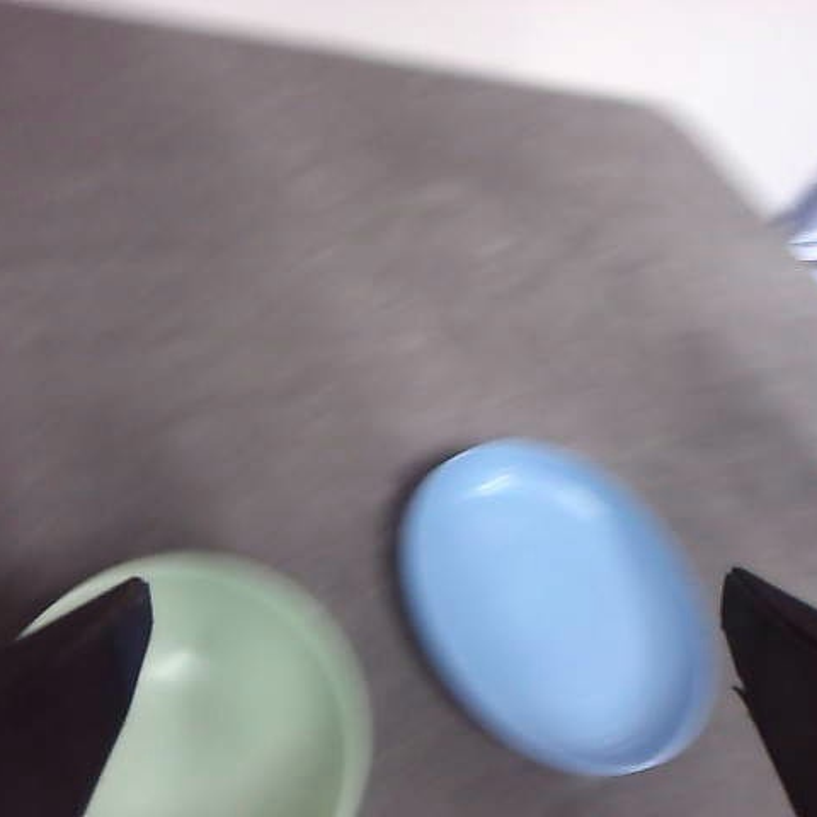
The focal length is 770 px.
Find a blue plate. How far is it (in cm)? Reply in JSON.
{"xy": [557, 605], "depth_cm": 47.2}
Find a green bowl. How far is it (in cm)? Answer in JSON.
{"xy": [247, 724], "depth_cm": 34.7}
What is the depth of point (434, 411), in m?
0.53
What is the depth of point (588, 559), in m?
0.51
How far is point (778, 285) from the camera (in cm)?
93.1
